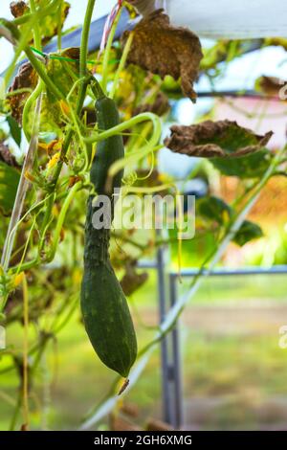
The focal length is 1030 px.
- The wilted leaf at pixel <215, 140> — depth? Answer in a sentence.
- The estimated depth of the wilted leaf at pixel <215, 140> from the camera is 1.26 meters.
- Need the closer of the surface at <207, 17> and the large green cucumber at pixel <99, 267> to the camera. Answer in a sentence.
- Out of the surface at <207, 17> and the large green cucumber at pixel <99, 267>, closest to the camera is the large green cucumber at pixel <99, 267>.
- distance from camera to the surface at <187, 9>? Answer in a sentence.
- Seen from the camera, the surface at <187, 9> lies at a depth of 1.38 meters.
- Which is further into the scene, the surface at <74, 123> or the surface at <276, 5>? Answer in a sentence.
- Between the surface at <74, 123> and the surface at <276, 5>, the one lying at greater depth is the surface at <276, 5>.
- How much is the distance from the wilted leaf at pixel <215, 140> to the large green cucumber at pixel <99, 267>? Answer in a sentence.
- The distance separating the wilted leaf at pixel <215, 140> and the large green cucumber at pixel <99, 267> is roughly 0.28 meters.
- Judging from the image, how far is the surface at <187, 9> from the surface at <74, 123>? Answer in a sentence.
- In the real scene, the surface at <187, 9> and the surface at <74, 123> are separated by 0.34 meters, point to point.
